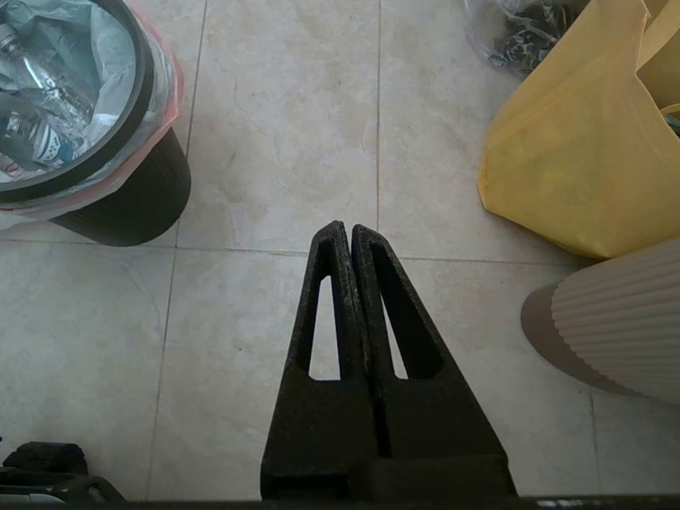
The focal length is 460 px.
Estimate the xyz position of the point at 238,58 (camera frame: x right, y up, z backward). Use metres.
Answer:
(-0.171, 0.328, -0.748)

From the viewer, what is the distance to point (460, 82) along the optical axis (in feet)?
2.494

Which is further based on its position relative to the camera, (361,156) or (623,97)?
(361,156)

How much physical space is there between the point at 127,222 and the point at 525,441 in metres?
0.618

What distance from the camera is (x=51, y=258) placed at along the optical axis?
0.661 meters

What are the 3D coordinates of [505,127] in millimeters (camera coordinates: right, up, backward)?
(230, 179, -649)

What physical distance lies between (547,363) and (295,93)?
567 millimetres

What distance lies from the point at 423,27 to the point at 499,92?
171 millimetres

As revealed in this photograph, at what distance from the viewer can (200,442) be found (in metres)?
0.615

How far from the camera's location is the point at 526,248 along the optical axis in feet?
2.329

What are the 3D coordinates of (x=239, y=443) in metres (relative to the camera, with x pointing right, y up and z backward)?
(-0.140, -0.260, -0.618)

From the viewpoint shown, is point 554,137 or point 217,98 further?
point 217,98

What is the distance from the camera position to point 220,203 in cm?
69.6

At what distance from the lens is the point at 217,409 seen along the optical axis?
627 millimetres

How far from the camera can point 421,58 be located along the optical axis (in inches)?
30.20

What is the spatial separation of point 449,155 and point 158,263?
0.483 meters

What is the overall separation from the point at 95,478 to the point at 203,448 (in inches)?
7.81

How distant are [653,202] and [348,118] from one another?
0.437m

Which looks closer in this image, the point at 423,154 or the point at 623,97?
the point at 623,97

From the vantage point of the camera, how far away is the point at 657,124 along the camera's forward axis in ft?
1.340

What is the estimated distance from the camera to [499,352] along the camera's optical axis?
2.208 ft

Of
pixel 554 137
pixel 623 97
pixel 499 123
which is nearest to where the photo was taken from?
pixel 623 97

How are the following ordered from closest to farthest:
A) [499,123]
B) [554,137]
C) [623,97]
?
[623,97] → [554,137] → [499,123]
